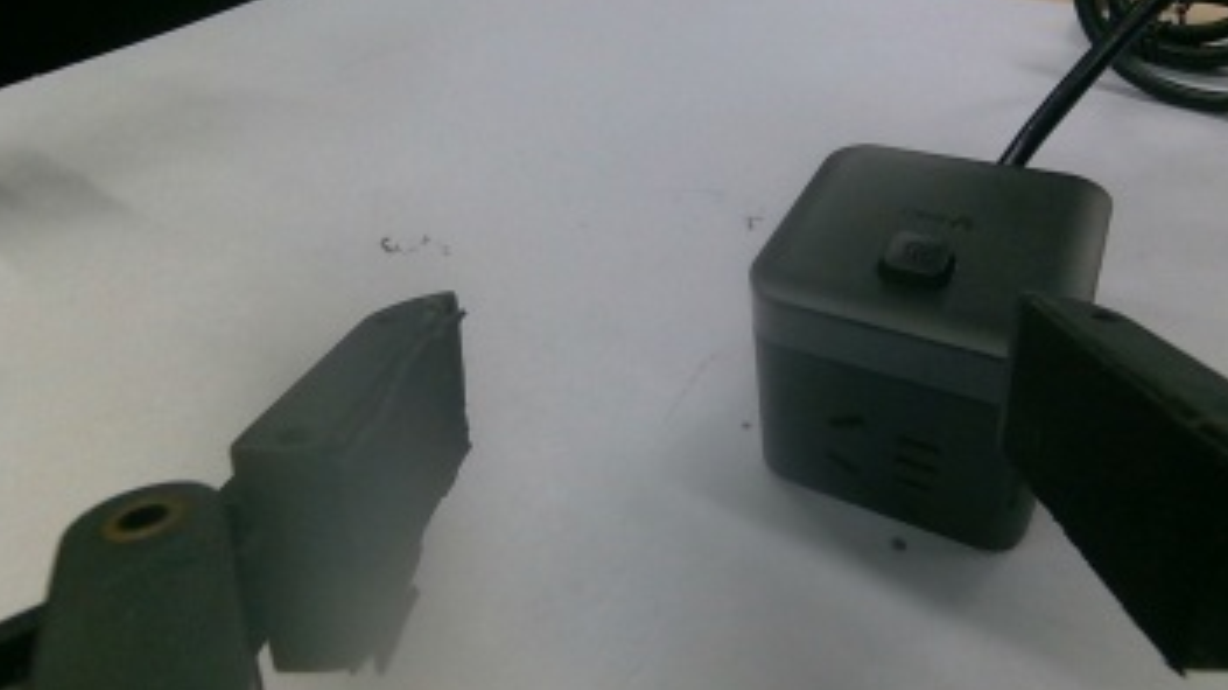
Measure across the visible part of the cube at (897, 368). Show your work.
Physical span ≈ 7.7 cm
Edges: (860, 504), (956, 160)
Span in pixels = √((956 − 860)² + (504 − 160)²) = 357 px
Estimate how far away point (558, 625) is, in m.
0.16
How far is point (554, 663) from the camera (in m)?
0.15
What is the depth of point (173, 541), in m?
0.06
